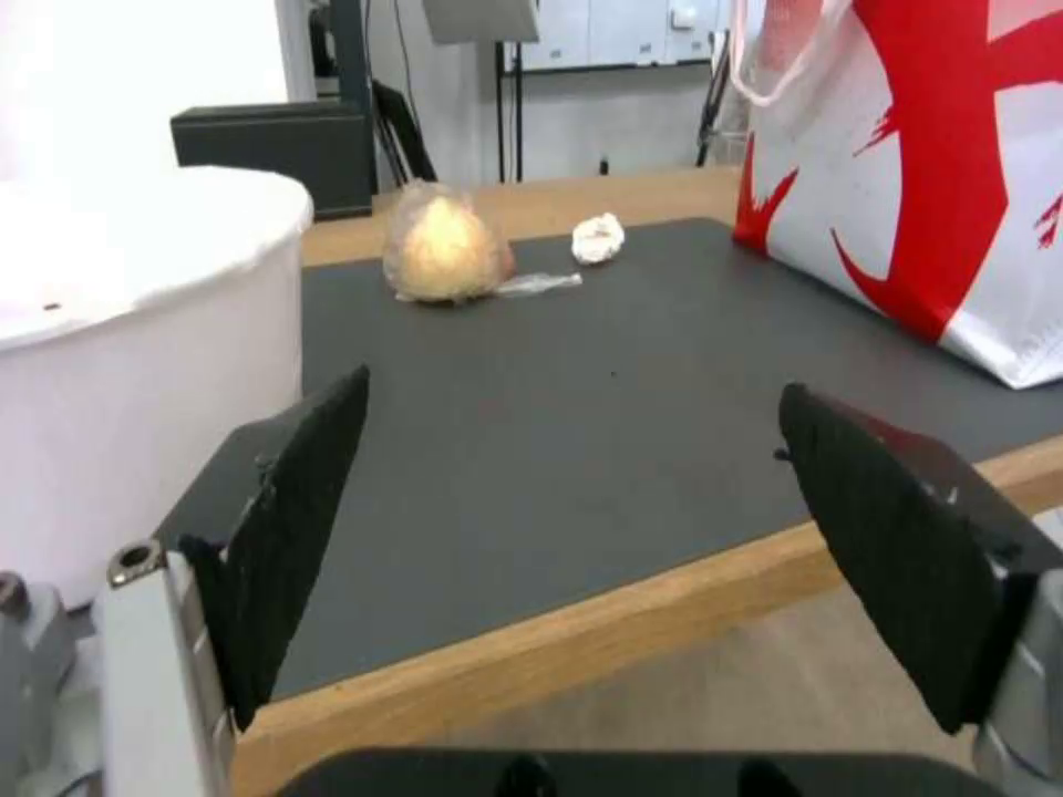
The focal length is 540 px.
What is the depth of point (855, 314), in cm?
40.9
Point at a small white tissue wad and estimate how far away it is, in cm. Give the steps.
Position in the image: (599, 237)
Edge pixels: (571, 249), (623, 230)
Apparent size = sqrt((623 - 571)**2 + (249 - 230)**2) = 55 px
Physical size ~ 5.2 cm
Distance from the camera = focal length * physical size / apparent size = 540 * 5.2 / 55 = 51.1 cm
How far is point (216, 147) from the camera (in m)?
0.591
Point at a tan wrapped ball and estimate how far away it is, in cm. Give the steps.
Position in the image: (443, 246)
Edge pixels: (385, 237), (509, 252)
Apparent size = sqrt((509 - 385)**2 + (252 - 237)**2) = 125 px
Physical size ~ 9.9 cm
Distance from the camera = focal length * physical size / apparent size = 540 * 9.9 / 125 = 42.8 cm
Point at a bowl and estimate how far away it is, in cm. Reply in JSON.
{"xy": [144, 365], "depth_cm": 17.6}
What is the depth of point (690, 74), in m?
3.651
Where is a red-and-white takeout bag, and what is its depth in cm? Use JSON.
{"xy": [941, 165], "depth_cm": 31.9}
